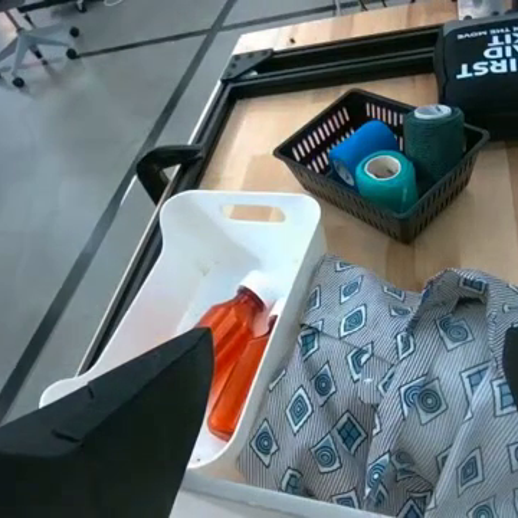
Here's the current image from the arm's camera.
Camera view: the lighter teal roll at (x=386, y=177) left or right of the gripper?
(A) left
(B) right
Answer: B
What's the remaining forward stroke to the lighter teal roll at (x=386, y=177)?
(A) 39.6 cm
(B) 26.9 cm
Answer: B
